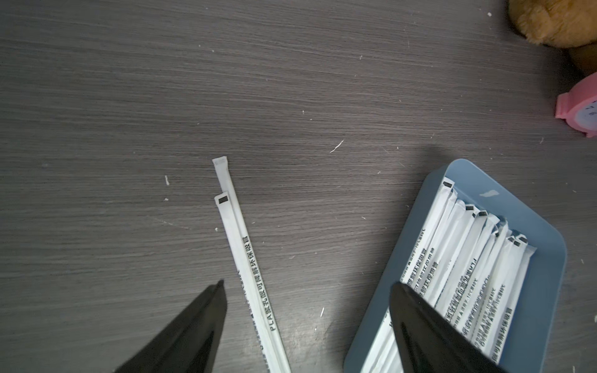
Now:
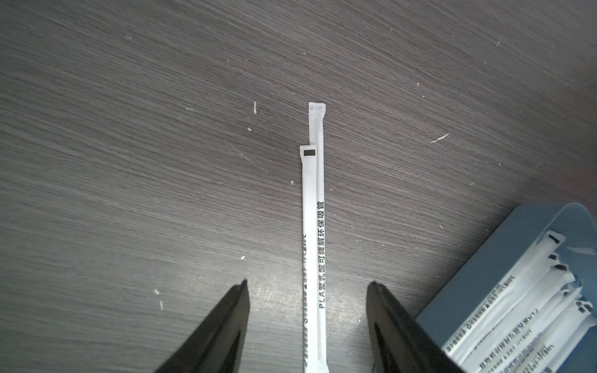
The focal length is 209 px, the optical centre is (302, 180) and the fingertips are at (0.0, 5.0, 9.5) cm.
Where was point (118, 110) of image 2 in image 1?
[48, 225]
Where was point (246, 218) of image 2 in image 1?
[183, 274]
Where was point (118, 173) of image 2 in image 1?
[57, 277]
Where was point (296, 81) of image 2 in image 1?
[197, 147]
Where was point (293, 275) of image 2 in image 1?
[240, 310]
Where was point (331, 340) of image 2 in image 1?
[294, 357]
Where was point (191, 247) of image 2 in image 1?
[138, 318]
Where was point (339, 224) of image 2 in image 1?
[269, 249]
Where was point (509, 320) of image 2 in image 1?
[453, 277]
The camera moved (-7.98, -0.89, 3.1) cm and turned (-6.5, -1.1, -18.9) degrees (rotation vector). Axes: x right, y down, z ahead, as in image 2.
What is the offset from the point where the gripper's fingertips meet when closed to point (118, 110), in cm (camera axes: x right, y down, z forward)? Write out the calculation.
Same point in image 1: (48, 225)
Lens distortion: small
With the camera's turn undone = (48, 225) rotated by (6.5, 1.1, 18.9) degrees = (59, 118)
Disparity in x = 59 − 118 = -59 px
Pixels from centre = 59 − 302 = -243 px
Depth = (focal length × move right − pixels from centre × move ahead) / disparity = (209 × (-7.98) − (-243) × 3.1) / (-59) = (-1667.82 − (-753.3)) / (-59) = -914.52 / (-59) = 15.5 cm
Right of the camera ≈ -13.7 cm
Down from the camera ≈ -4.9 cm
Offset = (right, down, depth) − fingertips = (-13.7, -4.9, 15.5) − (0.0, 5.0, 9.5) = (-13.7, -9.9, 6.0) cm
If I closed now, would that point be between the fingertips? no
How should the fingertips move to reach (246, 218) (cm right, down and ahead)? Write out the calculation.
Same point in image 1: (183, 274)
Lens distortion: small
With the camera's turn undone = (183, 274) rotated by (6.5, 1.1, 18.9) degrees = (173, 206)
Disparity in x = 173 − 246 = -73 px
Pixels from centre = 173 − 302 = -129 px
Depth = (focal length × move right − pixels from centre × move ahead) / disparity = (209 × (-7.98) − (-129) × 3.1) / (-73) = (-1667.82 − (-399.9)) / (-73) = -1267.92 / (-73) = 17.4 cm
Right of the camera ≈ -4.6 cm
Down from the camera ≈ 2.9 cm
Offset = (right, down, depth) − fingertips = (-4.6, 2.9, 17.4) − (0.0, 5.0, 9.5) = (-4.6, -2.1, 7.9) cm
If I closed now, would that point be between the fingertips? no
